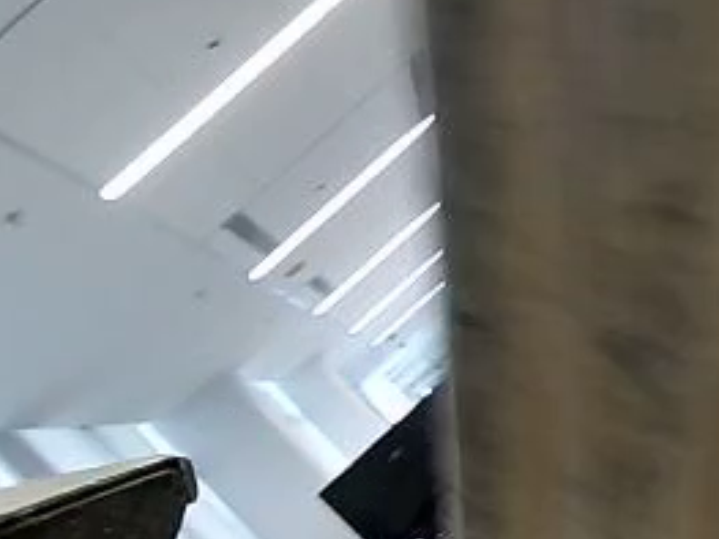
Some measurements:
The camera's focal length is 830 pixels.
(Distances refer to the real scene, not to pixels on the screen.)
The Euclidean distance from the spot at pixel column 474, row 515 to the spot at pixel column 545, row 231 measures 0.03 meters.
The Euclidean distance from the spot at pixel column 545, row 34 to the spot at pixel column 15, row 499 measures 0.06 meters.
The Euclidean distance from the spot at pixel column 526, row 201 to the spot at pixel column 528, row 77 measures 0.01 meters.
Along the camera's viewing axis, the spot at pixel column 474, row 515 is 0.08 meters out.
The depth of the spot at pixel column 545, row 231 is 0.07 meters.
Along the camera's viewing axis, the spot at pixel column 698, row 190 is 0.06 meters out.
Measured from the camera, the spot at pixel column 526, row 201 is 0.07 meters away.
